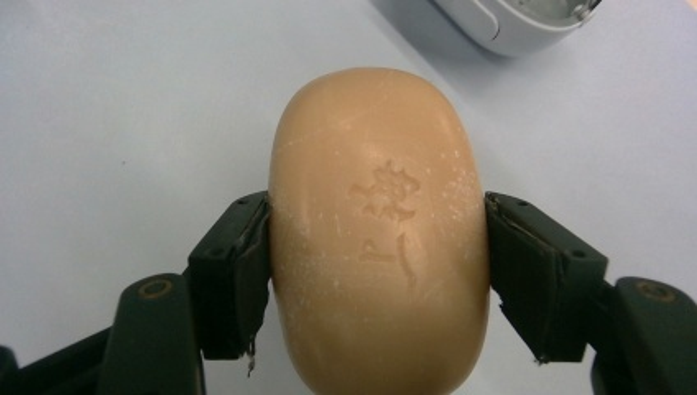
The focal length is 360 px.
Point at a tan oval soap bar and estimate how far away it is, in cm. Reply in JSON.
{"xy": [378, 231], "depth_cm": 7.7}
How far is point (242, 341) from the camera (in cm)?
7.1
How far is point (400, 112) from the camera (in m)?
0.09
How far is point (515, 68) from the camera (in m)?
0.23
